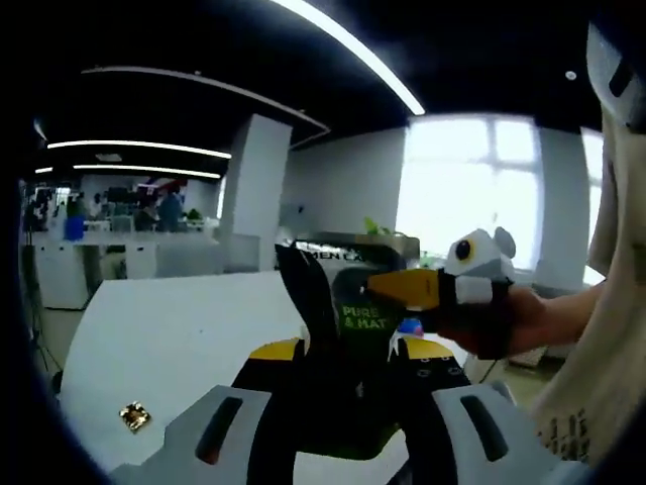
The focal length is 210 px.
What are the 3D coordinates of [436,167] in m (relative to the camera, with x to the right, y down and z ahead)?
(1.050, -0.929, 2.160)

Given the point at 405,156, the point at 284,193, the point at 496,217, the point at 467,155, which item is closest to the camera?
the point at 496,217

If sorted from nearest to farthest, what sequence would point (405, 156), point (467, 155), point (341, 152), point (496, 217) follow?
1. point (496, 217)
2. point (467, 155)
3. point (405, 156)
4. point (341, 152)

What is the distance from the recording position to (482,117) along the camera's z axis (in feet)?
5.703

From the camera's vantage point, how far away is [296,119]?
2.713 metres

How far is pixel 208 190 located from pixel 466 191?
5.694m

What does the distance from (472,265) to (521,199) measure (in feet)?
7.337

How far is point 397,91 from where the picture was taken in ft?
5.677

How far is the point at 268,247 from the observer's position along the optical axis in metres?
2.943

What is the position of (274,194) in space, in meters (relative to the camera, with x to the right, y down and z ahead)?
(-0.976, -0.751, 2.793)

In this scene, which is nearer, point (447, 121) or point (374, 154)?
point (447, 121)

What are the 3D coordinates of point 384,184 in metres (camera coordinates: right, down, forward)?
(0.491, -0.796, 2.544)

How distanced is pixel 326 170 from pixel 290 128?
33.53 inches

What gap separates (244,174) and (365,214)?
1651 millimetres

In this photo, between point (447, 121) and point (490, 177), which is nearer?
point (490, 177)

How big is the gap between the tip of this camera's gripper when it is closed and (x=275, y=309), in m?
0.708

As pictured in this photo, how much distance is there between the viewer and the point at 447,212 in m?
2.110

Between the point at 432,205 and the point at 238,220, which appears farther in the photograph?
the point at 238,220

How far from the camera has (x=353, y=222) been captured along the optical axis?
2.787m

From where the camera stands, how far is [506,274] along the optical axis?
0.580ft

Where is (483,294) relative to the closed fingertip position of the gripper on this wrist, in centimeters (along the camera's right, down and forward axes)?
(11.3, -1.4, 1.7)

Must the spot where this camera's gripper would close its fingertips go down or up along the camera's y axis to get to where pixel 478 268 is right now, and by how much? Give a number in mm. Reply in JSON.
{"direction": "up", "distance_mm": 31}

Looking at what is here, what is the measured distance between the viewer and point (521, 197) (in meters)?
1.586

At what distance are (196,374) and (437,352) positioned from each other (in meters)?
0.492

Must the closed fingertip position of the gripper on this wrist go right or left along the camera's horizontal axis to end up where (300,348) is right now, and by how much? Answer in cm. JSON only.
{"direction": "left", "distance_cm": 2.0}

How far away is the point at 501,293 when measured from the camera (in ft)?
0.507

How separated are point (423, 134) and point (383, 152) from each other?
22.86 inches
